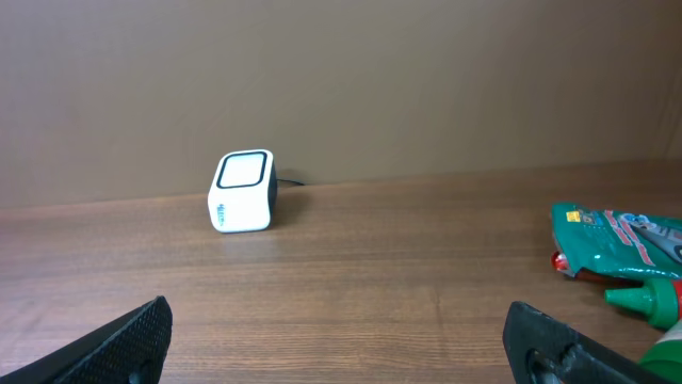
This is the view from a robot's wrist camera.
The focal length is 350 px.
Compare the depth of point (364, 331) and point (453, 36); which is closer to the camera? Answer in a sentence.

Point (364, 331) is nearer the lens.

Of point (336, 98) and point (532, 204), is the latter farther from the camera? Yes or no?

no

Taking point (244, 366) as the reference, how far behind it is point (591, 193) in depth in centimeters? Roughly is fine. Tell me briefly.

20 centimetres more distance.

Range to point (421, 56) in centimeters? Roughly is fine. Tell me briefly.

Around 53 centimetres.

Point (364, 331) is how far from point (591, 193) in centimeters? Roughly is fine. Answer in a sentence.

I'd say 41 centimetres.

